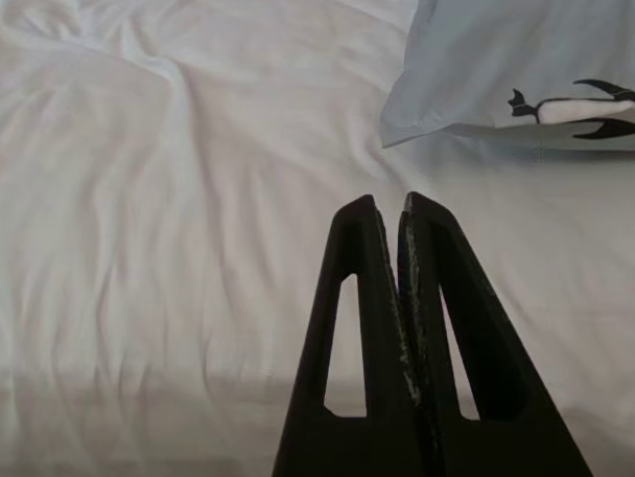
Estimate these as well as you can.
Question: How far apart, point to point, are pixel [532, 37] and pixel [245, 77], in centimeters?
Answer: ~23.6 centimeters

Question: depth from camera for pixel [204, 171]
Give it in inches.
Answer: ~17.6 inches

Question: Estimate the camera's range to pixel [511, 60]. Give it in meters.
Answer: ~0.377 meters

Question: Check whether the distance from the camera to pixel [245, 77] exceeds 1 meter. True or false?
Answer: False

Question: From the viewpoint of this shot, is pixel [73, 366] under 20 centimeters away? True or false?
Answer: False

